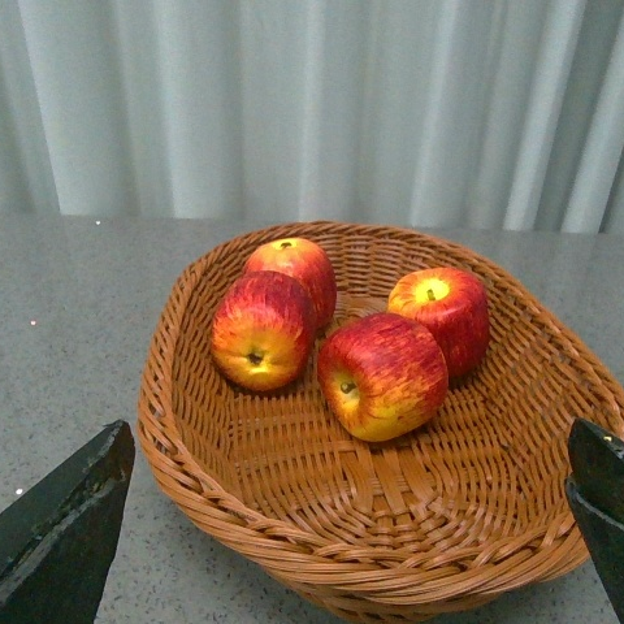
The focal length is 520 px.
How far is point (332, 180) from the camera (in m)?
0.638
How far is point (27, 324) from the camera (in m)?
0.426
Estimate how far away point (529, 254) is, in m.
0.585
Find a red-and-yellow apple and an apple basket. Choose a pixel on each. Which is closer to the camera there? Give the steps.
Red-and-yellow apple: at (265, 317), depth ≈ 30.1 cm
Apple basket: at (414, 527), depth ≈ 24.5 cm
Comparison: 24.5 < 30.1
Closer to the camera: apple basket
